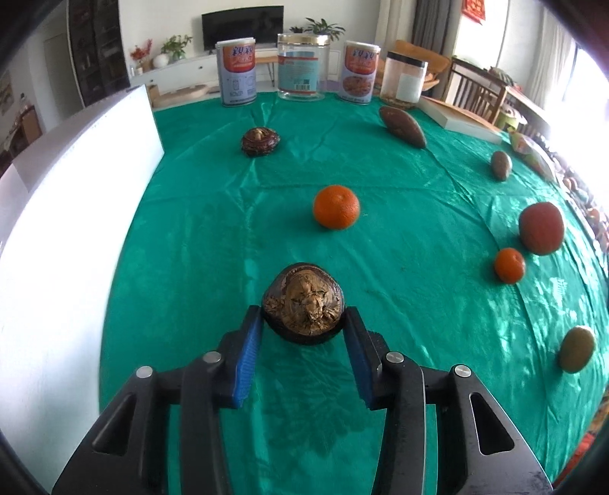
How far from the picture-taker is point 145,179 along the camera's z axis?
202 mm

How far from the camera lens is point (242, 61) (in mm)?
268

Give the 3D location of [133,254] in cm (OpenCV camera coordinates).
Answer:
(-13.7, 0.2, 15.6)

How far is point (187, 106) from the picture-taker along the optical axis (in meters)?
0.344

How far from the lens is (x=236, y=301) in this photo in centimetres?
14.1

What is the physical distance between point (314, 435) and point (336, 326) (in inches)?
2.55

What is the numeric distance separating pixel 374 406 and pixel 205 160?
260mm

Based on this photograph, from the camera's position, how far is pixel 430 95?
69.85 inches

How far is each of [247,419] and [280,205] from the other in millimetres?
157

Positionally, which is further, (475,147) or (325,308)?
(475,147)

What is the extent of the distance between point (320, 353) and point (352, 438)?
5.5cm

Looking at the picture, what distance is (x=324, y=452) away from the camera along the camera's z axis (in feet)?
0.298

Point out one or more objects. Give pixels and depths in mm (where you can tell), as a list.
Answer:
- white board [76,190]
- pear [576,348]
- green cloth [418,304]: 144 mm
- apple [541,228]

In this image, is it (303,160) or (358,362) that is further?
(303,160)

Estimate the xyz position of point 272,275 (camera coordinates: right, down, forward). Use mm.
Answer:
(-19, 16, 153)

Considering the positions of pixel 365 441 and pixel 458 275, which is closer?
pixel 365 441

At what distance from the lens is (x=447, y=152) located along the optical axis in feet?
0.924

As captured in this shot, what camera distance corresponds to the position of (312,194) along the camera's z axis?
0.200 meters
